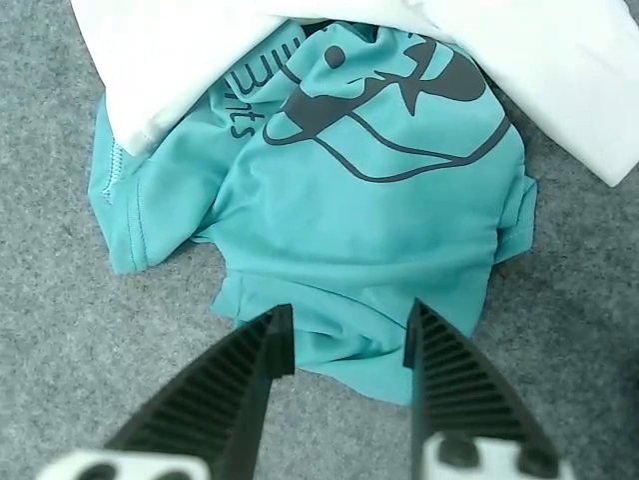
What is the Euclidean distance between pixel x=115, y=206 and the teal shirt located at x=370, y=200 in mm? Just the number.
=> 131
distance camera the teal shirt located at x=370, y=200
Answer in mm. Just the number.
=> 211
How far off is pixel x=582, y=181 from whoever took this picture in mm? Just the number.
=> 243
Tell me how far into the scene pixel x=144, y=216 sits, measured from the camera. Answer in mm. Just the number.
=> 226
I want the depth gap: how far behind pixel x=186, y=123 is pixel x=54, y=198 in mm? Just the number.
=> 45
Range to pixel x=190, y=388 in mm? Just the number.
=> 96
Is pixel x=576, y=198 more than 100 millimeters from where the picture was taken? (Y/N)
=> Y
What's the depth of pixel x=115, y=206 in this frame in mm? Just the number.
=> 233
